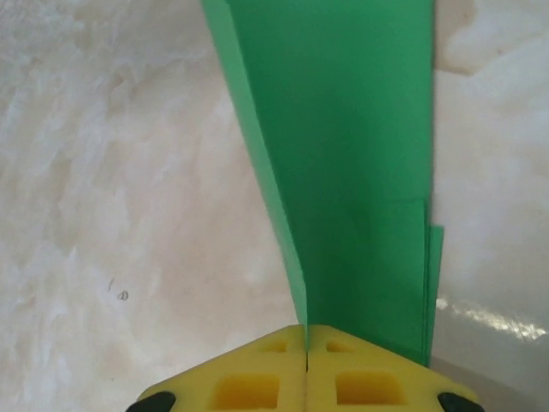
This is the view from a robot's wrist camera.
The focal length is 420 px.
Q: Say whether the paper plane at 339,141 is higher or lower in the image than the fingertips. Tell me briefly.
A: In the image, the paper plane at 339,141 appears higher than the fingertips.
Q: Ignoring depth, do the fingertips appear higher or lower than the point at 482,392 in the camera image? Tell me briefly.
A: The fingertips are higher in the camera image.
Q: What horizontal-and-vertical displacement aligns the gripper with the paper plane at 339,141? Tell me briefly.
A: Adjust 8 mm right and 33 mm up.
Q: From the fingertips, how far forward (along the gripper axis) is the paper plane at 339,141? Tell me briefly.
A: Roughly 42 mm ahead of the tips.
